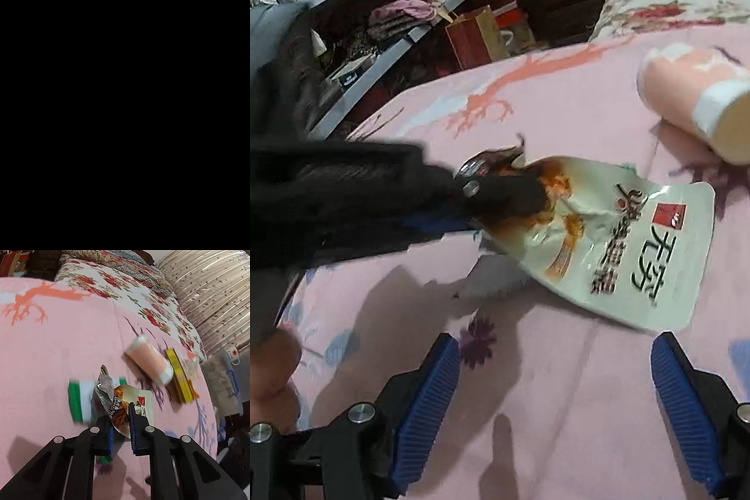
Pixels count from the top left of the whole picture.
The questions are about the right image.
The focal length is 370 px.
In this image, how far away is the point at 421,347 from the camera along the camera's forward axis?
20.0 cm

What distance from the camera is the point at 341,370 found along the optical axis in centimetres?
22.5

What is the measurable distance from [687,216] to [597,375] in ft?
0.287

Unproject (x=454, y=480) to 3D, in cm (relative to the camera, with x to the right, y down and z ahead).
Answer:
(-2.4, 10.1, 14.1)

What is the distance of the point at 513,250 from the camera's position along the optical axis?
16.2 centimetres

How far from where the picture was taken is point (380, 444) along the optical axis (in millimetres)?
74

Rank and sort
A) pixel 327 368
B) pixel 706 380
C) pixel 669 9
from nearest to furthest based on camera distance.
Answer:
pixel 706 380 → pixel 327 368 → pixel 669 9

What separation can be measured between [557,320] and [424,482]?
102mm

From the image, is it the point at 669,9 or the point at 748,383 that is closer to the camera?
the point at 748,383

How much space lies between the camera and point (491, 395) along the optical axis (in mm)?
158

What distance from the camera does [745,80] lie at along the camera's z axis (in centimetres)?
12.8

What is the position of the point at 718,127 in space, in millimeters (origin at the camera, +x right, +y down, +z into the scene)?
(95, -55, 136)

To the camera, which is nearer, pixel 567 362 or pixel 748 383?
pixel 748 383

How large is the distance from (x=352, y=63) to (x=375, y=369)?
50.65 inches

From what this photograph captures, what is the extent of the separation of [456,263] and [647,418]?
0.484 feet

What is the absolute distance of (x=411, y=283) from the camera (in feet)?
0.786

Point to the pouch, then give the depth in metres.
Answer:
[615, 245], 0.165 metres

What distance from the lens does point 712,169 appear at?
17.3cm
